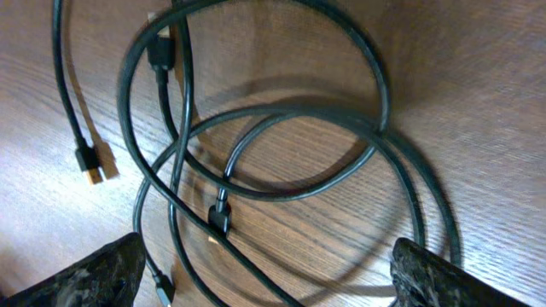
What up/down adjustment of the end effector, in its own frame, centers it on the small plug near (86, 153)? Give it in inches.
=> 0.9 down
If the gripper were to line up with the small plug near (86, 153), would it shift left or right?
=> left
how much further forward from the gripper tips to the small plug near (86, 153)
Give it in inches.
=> 5.1
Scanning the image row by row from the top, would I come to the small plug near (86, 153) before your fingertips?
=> yes
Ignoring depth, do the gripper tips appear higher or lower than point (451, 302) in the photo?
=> higher
